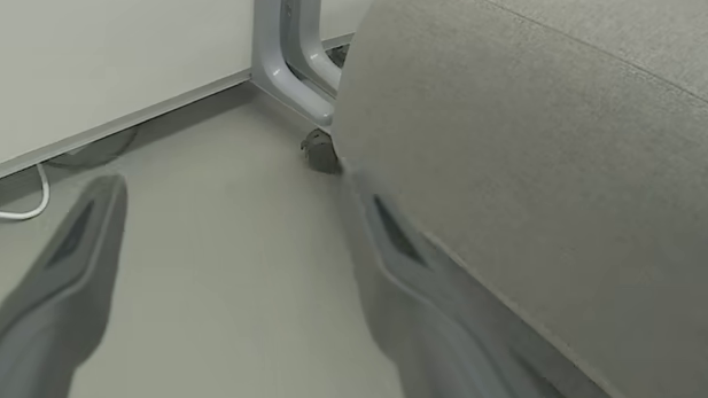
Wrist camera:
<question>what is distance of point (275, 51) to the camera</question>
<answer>approx. 80.3 cm</answer>
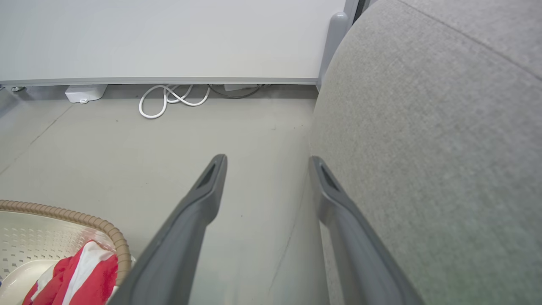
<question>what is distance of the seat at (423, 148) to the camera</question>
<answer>approx. 10.5 cm</answer>
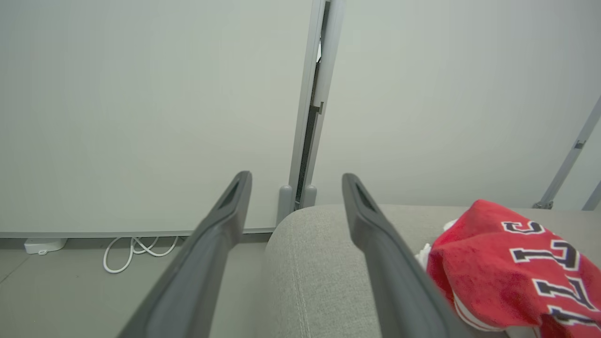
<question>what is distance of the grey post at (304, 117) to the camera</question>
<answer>approx. 63.8 cm</answer>
